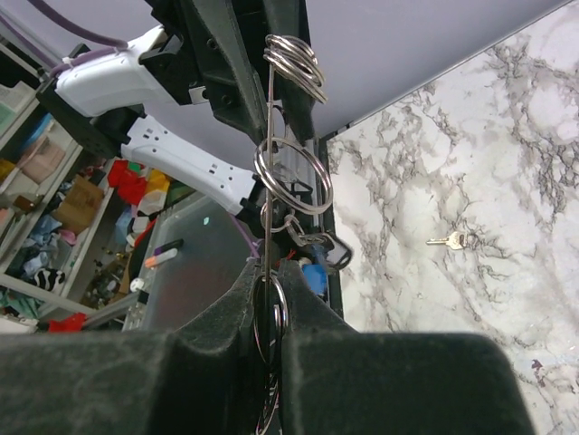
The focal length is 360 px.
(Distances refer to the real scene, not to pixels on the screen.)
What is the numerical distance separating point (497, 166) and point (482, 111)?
119 mm

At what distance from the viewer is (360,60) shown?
27.47 inches

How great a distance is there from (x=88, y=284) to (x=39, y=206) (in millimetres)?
522

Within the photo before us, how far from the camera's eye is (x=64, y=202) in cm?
209.2

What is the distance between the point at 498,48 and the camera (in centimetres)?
60.4

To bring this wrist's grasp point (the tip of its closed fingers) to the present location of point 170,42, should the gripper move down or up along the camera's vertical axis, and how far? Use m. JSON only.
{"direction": "up", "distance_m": 0.176}

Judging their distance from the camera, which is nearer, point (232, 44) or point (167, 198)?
point (232, 44)

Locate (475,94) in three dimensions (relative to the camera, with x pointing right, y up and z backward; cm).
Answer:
(30.3, 20.7, -58.1)

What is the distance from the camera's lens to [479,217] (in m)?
0.464

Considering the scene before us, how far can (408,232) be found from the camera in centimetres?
52.1

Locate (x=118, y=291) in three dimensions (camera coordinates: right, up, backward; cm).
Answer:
(-108.5, -44.3, -219.5)

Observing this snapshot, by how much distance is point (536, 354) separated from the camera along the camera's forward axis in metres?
0.350

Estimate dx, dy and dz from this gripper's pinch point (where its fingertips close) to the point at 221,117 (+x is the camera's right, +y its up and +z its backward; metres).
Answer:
(-0.036, 0.079, -0.057)

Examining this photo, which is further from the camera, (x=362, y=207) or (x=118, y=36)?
(x=118, y=36)

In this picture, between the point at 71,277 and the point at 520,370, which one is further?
the point at 71,277

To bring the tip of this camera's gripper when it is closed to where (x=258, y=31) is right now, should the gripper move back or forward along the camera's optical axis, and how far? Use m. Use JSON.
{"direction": "forward", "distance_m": 0.050}

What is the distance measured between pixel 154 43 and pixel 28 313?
6.644ft

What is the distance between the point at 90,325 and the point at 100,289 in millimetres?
1254

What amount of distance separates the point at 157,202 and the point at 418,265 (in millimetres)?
2191

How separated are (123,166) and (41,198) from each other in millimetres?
601

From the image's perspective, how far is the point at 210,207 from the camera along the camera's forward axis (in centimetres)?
93.6

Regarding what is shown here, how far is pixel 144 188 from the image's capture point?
99.36 inches

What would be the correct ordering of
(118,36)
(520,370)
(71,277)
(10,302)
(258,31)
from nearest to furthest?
(520,370), (258,31), (118,36), (10,302), (71,277)

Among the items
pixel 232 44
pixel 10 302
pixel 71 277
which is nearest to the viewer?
pixel 232 44

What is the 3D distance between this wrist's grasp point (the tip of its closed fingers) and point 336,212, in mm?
498

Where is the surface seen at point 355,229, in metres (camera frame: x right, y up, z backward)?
(0.105, -0.016, -0.586)

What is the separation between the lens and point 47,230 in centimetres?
199.7
